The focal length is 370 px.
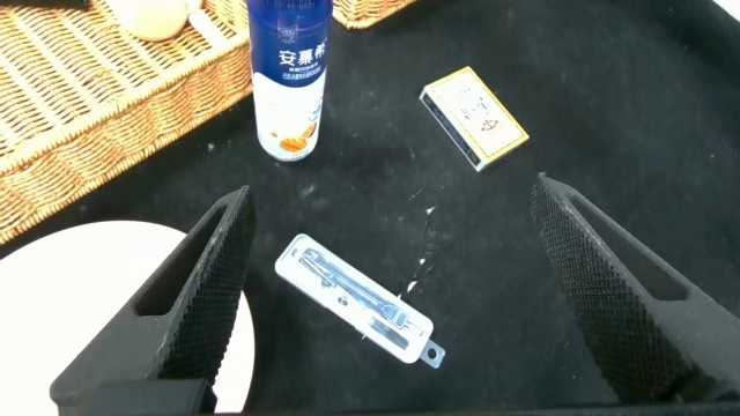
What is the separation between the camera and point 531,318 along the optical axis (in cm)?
30.9

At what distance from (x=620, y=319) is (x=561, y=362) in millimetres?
262

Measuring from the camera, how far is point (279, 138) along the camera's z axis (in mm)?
285

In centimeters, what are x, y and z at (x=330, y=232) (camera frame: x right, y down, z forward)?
(-2.7, 2.1, 30.4)

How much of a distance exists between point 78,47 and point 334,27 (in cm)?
23.4

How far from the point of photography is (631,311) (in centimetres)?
7.7

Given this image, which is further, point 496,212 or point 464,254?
point 496,212

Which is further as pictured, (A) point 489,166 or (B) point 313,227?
(A) point 489,166

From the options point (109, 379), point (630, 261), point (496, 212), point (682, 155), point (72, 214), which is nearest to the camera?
point (109, 379)

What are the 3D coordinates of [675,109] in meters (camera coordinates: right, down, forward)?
(0.375, -0.117, 0.443)

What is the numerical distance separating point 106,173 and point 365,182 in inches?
7.98

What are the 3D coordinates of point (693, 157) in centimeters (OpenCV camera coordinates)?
(37.2, -5.5, 41.7)

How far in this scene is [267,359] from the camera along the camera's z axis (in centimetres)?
25.9

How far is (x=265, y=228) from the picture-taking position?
296 mm

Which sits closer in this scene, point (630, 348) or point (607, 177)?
point (630, 348)

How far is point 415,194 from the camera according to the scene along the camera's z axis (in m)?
0.333

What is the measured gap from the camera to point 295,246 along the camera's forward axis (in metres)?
0.285

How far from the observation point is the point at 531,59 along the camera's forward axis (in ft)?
1.414

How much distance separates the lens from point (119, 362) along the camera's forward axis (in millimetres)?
63

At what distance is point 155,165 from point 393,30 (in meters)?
0.278

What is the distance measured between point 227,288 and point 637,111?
50.5 cm

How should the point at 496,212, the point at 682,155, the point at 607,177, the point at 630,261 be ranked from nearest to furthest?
1. the point at 630,261
2. the point at 496,212
3. the point at 607,177
4. the point at 682,155

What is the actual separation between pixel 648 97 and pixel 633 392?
49.3cm
